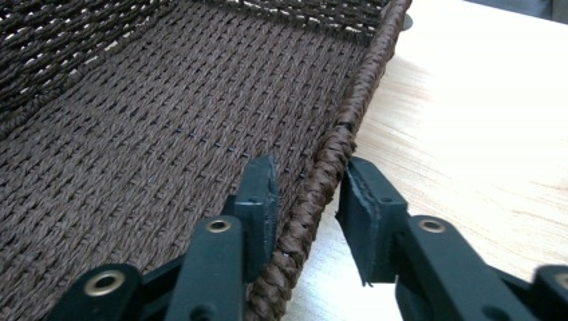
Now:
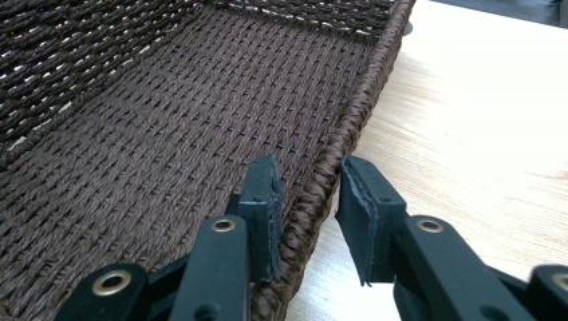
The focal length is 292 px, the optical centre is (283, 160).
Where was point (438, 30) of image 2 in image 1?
[439, 24]
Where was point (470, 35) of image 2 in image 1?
[473, 31]
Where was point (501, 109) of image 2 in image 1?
[506, 112]
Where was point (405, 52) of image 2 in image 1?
[404, 49]
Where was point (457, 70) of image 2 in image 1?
[459, 68]
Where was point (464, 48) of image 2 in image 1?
[466, 45]
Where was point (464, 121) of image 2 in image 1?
[467, 125]
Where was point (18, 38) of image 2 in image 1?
out of view
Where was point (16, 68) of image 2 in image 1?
out of view
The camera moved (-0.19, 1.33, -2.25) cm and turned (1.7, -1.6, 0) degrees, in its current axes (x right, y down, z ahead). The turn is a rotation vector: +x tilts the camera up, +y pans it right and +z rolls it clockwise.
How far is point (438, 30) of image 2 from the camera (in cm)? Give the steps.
Same point in image 1: (439, 24)
Lens distortion: small
Corrected for the turn = (439, 24) rotated by (-1.7, 1.6, 0) degrees = (447, 32)
Shift in x = 447 - 438 = 9 px, too small to triangulate
Depth ~ 35.6 cm
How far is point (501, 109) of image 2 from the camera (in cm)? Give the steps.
Same point in image 1: (506, 112)
Lens distortion: small
Corrected for the turn = (506, 112) rotated by (-1.7, 1.6, 0) degrees = (518, 120)
Shift in x = 518 - 501 = 17 px
Pixels from centre = 518 - 283 = 235 px
Depth = (focal length * move right - pixels from centre * move ahead) / shift = (292 * (-0.19) - 235 * (-2.25)) / 17 = (-55.48 - (-528.75)) / 17 = 473.27 / 17 = 27.8 cm
